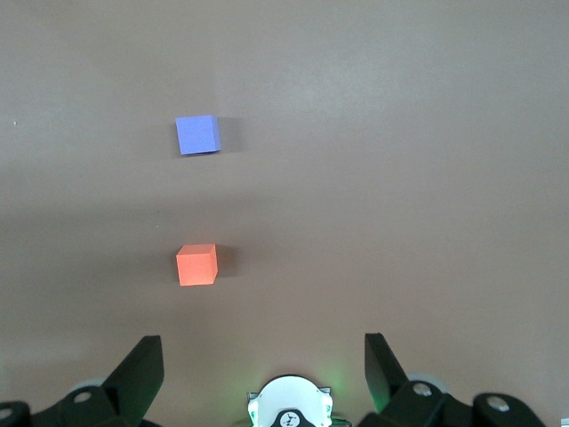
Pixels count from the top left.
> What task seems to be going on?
A robot gripper seems to be getting ready to pick up or move blocks.
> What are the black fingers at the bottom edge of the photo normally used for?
They are used to grip and hold objects.
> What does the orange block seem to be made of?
Possibly plastic or painted wood
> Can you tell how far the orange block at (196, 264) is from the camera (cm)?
62.9
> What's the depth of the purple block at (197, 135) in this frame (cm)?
57.2
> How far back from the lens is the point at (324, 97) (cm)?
61.8
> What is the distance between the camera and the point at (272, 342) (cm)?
73.6
